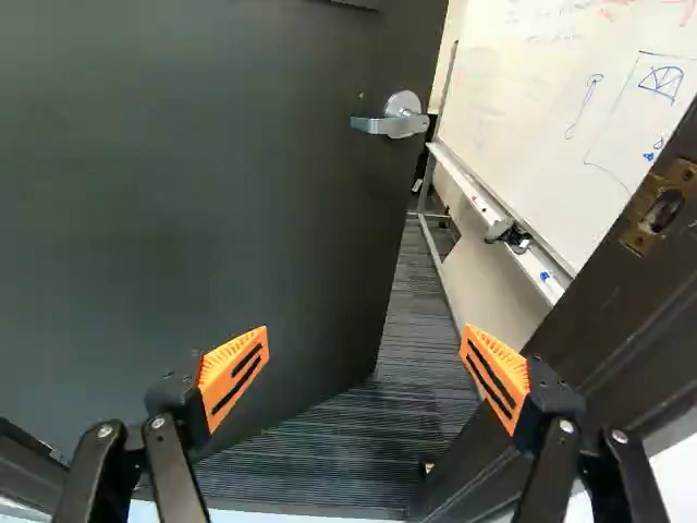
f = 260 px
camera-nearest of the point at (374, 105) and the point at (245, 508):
the point at (374, 105)
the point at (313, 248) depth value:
59.5 centimetres
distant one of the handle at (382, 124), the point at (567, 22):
the point at (567, 22)
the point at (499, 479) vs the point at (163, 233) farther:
the point at (163, 233)
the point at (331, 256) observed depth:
63.8 centimetres
